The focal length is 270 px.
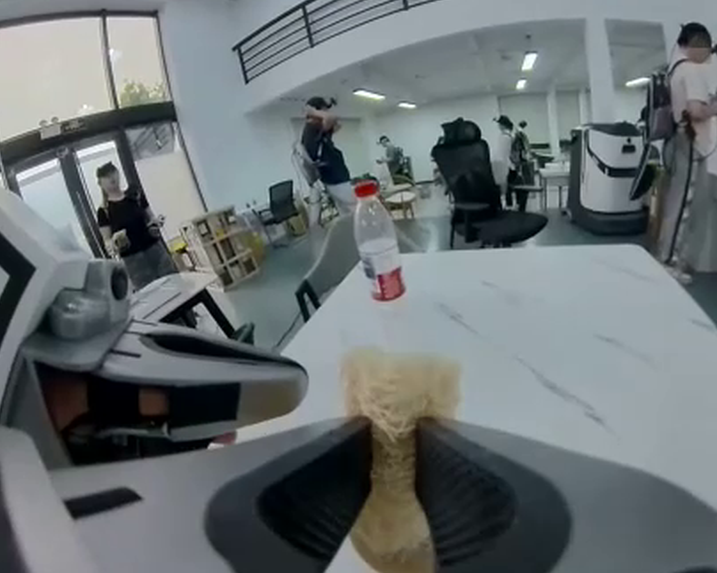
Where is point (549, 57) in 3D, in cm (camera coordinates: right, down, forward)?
(268.9, -344.3, 260.1)

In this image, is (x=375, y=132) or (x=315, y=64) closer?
(x=315, y=64)

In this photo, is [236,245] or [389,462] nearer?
[389,462]

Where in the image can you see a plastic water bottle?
(380, 251)

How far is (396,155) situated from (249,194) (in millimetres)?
2752

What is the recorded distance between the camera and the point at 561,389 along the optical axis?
9.40 inches

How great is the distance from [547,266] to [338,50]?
4135 millimetres

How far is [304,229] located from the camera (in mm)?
4322

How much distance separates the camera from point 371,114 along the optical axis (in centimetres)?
491.5

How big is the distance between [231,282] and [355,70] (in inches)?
132.54

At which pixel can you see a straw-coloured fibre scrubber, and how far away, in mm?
(400, 401), 100 mm

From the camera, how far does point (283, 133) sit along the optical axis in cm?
468.9

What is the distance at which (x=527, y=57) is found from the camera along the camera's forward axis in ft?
9.050

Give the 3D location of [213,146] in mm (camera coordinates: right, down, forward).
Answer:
(-2272, -2123, 3683)

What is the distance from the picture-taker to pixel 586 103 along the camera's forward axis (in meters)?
3.329

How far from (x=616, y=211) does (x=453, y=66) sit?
331.4cm

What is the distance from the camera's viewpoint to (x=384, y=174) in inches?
185.48

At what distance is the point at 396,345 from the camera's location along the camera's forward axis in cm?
39.3

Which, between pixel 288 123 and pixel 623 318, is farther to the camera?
pixel 288 123
